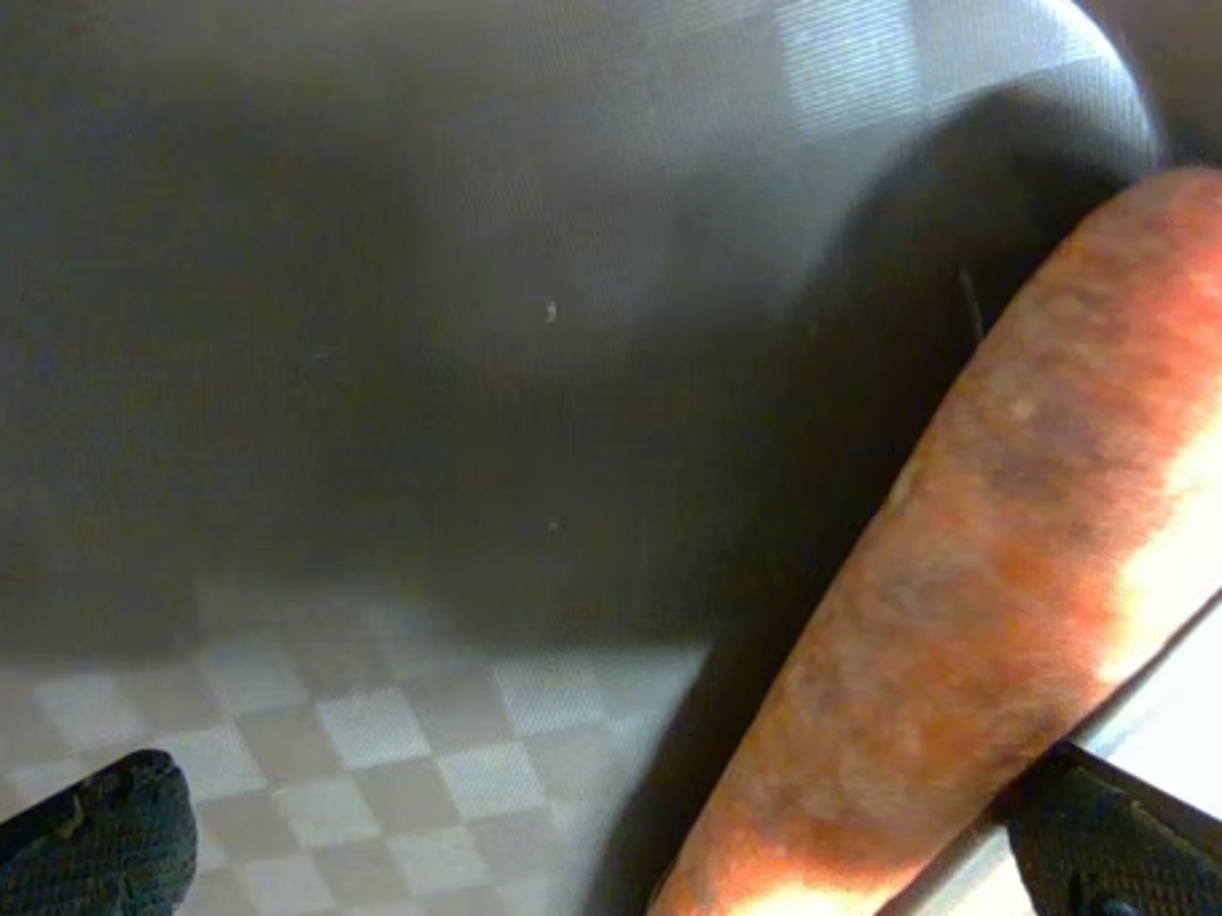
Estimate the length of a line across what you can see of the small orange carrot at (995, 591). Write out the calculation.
Physical size ≈ 2.8 cm
Opposite edges: (884, 505), (1120, 687)
Size in the image = √((1120 − 884)² + (687 − 505)²) = 298 px
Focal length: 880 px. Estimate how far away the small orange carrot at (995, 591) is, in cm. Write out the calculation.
Distance from the camera = focal length × physical size ÷ size in the image = 880 × 2.8 ÷ 298 = 8.3 cm
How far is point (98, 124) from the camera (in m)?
0.088
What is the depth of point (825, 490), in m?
0.099
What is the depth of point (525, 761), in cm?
11.8
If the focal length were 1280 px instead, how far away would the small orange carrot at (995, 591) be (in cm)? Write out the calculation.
Distance from the camera = focal length × physical size ÷ size in the image = 1280 × 2.8 ÷ 298 = 12.0 cm
